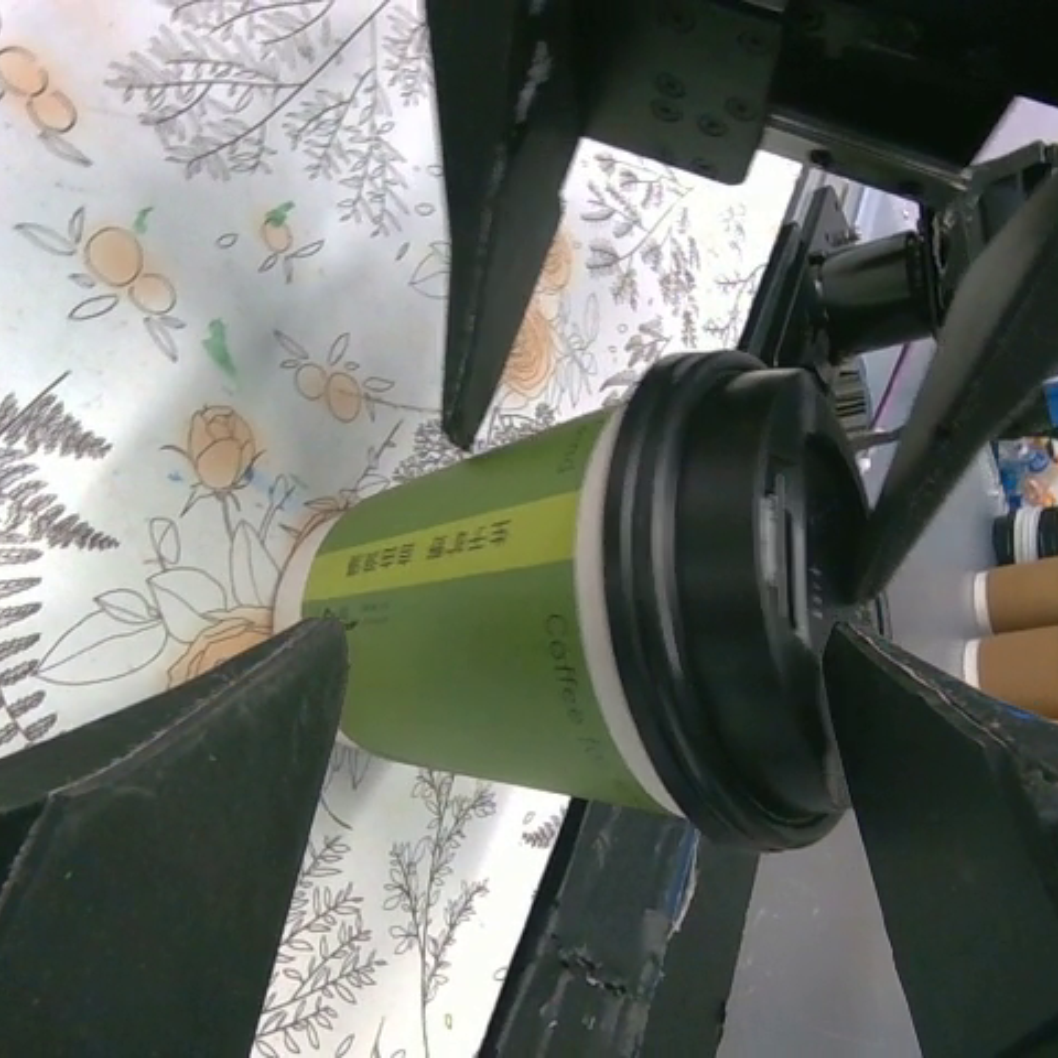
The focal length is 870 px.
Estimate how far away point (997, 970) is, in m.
0.087
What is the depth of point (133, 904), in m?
0.082
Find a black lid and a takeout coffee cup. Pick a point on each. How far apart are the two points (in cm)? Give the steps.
Black lid: at (735, 497), depth ≈ 12.7 cm
Takeout coffee cup: at (589, 611), depth ≈ 13.2 cm
Offset across the image ≈ 2.7 cm
Depth offset = 13.2 − 12.7 = 0.5 cm
Distance = √(offset across the image² + depth offset²) = √(2.7² + 0.5²) = 2.7 cm
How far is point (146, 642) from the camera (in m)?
0.174
